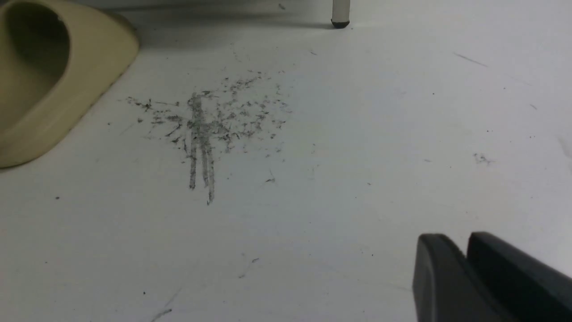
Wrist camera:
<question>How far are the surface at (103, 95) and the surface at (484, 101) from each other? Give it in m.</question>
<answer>About 0.368 meters, straight-line.</answer>
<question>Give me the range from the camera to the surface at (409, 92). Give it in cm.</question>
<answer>The surface at (409, 92) sits about 38.5 centimeters away.</answer>
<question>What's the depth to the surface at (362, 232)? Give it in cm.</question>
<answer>About 26.9 centimeters.</answer>
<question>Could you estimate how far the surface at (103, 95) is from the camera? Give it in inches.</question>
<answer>I'd estimate 16.3 inches.</answer>
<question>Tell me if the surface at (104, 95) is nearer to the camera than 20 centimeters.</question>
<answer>Nope.</answer>
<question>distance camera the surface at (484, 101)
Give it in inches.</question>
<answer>The depth is 14.4 inches.</answer>
